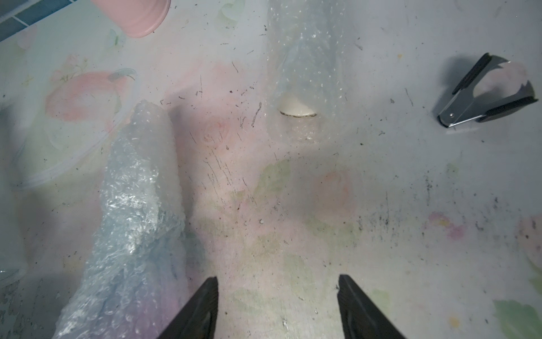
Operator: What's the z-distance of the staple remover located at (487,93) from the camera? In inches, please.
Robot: 6.7
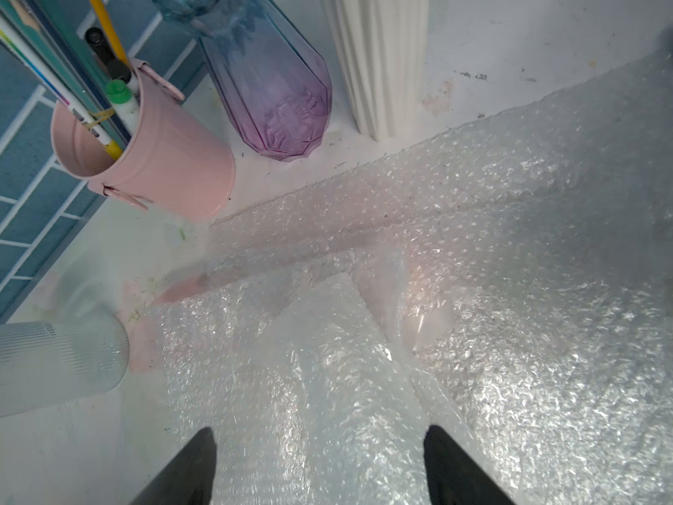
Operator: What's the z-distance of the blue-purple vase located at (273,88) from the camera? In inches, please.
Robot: 8.1
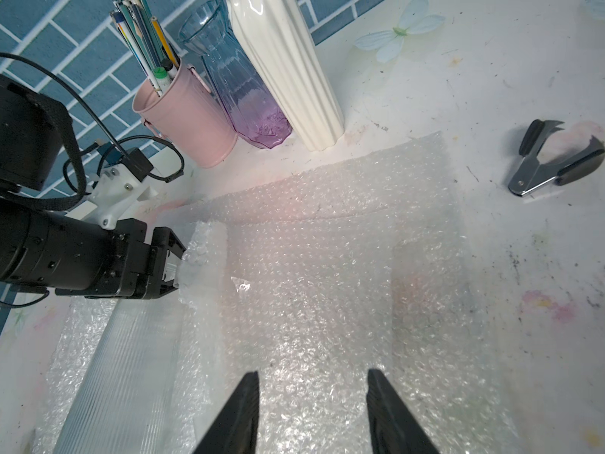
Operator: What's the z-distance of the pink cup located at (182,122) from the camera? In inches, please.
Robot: 14.1
